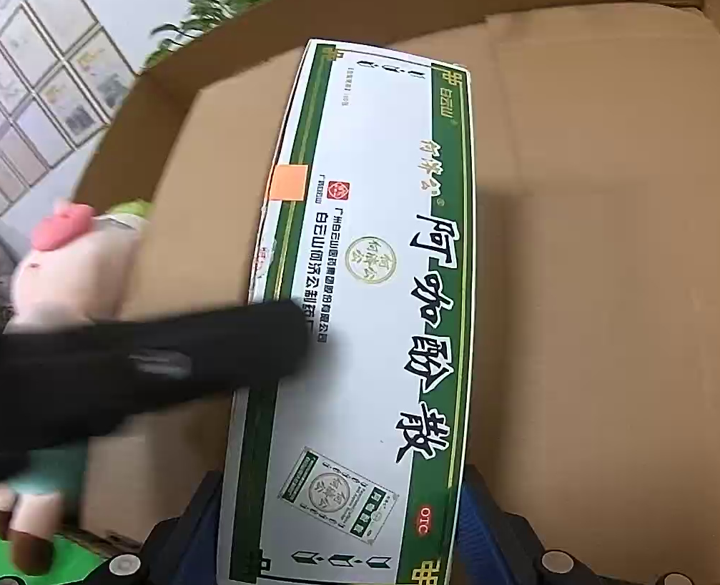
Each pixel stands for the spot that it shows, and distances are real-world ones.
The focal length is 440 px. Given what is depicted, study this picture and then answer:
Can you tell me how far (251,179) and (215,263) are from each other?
0.136 ft

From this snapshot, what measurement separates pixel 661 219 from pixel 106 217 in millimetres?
275

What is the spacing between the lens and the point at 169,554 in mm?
71

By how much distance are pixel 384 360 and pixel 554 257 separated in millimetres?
107

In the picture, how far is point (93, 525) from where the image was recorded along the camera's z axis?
0.14 meters

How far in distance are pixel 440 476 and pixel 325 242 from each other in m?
0.07

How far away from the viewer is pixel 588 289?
0.16 m

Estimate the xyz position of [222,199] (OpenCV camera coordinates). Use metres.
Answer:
(-0.060, -0.042, 0.187)

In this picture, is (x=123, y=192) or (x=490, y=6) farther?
(x=123, y=192)

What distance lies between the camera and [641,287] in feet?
0.51

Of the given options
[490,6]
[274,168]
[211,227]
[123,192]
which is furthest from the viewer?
[123,192]

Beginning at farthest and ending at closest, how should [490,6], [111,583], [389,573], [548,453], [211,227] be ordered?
[490,6], [211,227], [548,453], [389,573], [111,583]

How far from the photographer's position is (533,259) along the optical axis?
180 millimetres

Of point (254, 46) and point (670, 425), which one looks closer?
point (670, 425)

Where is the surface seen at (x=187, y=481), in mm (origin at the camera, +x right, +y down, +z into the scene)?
(-58, 62, 130)

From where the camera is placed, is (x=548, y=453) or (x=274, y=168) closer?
(x=274, y=168)

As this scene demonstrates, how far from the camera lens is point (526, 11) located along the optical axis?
0.25 meters

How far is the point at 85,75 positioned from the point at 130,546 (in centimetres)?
160.5

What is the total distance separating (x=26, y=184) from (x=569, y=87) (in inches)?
89.03

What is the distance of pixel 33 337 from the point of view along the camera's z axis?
0.05 meters

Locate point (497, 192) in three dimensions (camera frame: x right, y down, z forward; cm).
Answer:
(6.5, -4.9, 20.2)

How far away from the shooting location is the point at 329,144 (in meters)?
0.13

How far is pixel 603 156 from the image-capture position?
7.30 inches
